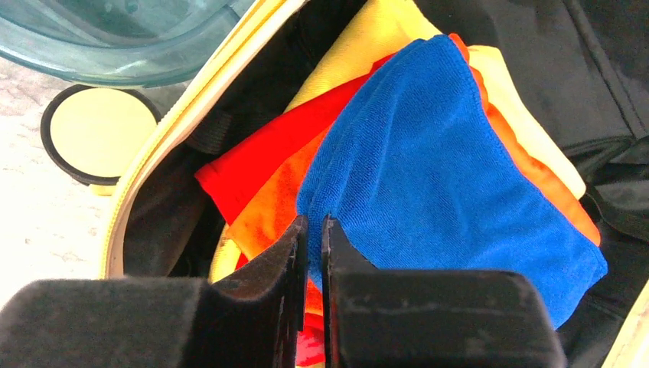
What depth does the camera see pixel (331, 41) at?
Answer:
It's about 22.4 cm away.
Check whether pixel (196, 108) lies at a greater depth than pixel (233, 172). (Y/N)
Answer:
N.
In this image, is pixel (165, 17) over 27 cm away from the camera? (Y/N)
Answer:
N.
